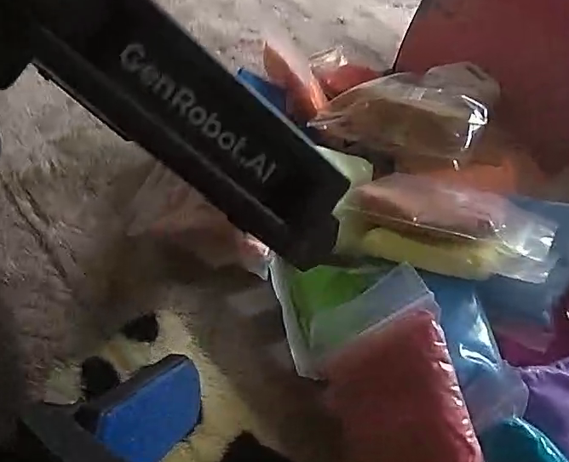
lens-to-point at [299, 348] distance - 7.8 inches
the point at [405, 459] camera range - 6.6 inches
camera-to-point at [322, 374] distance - 7.6 inches
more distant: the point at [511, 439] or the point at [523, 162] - the point at [523, 162]
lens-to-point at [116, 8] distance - 4.0 inches
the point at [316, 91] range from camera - 10.6 inches
